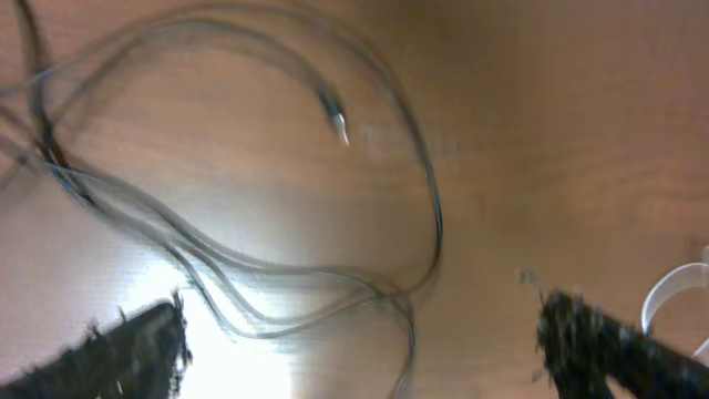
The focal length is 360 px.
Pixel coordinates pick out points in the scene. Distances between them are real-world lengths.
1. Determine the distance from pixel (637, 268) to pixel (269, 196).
0.356 m
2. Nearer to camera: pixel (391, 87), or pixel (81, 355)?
pixel (81, 355)
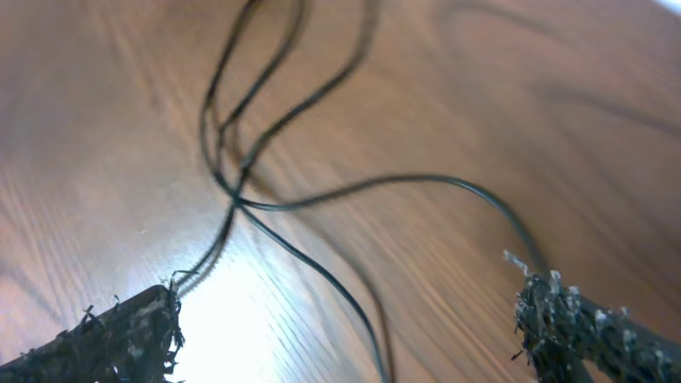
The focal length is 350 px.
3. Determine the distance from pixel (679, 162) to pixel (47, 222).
0.526 m
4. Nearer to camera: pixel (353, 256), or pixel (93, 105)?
pixel (353, 256)
